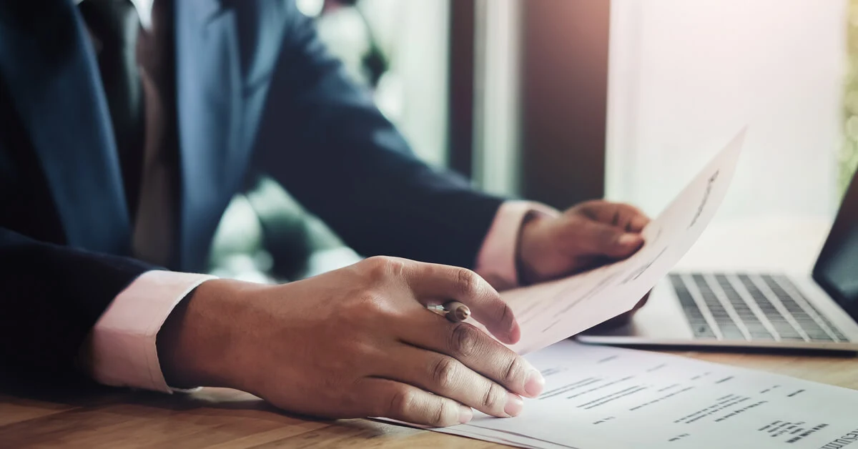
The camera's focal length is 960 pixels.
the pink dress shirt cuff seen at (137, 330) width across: 76 mm.
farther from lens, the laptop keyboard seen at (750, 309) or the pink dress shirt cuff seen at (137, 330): The laptop keyboard.
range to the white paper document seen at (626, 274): 565 mm.
